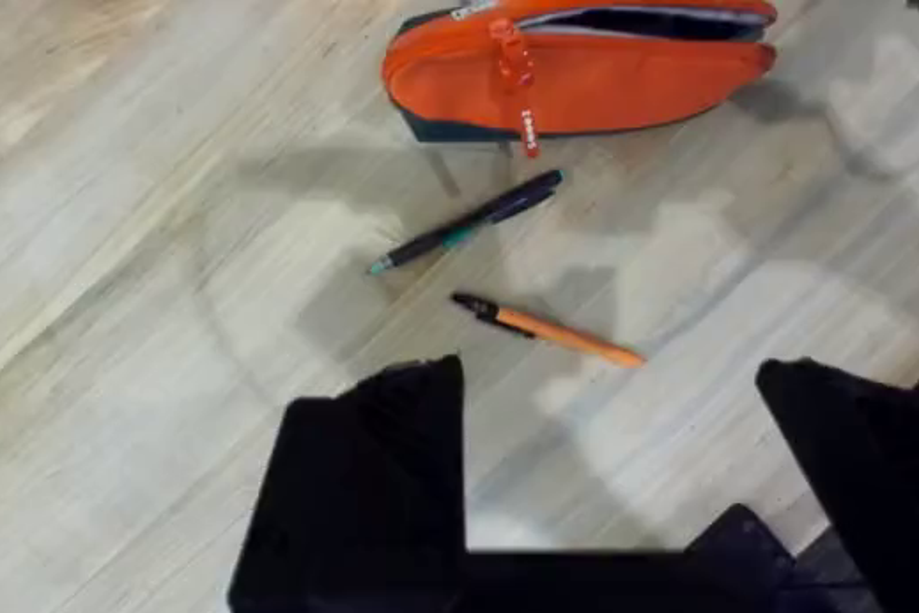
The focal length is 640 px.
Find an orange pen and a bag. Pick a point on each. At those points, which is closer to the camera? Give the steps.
Orange pen: at (551, 332), depth ≈ 44.5 cm
Bag: at (578, 80), depth ≈ 35.7 cm
Comparison: 35.7 < 44.5
Closer: bag
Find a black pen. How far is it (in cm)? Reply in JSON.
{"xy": [471, 224], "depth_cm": 42.9}
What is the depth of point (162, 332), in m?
0.421
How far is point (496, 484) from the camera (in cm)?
46.3
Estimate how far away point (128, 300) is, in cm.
41.6
